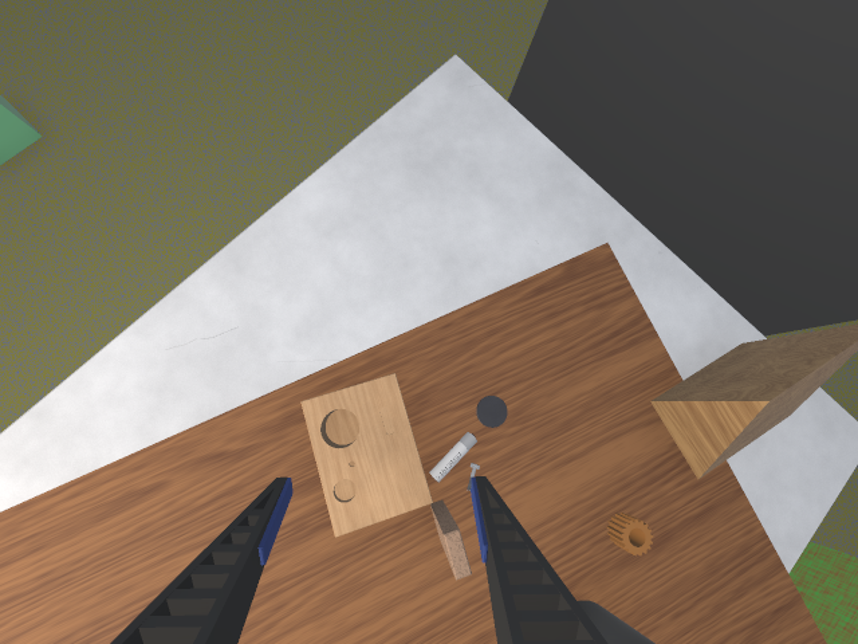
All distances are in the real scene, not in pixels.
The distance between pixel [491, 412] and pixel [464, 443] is 35 millimeters.
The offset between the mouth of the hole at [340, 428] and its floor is 25 millimeters.
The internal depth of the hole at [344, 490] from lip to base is 7 millimeters.
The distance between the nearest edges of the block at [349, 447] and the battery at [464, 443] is 5 millimeters.
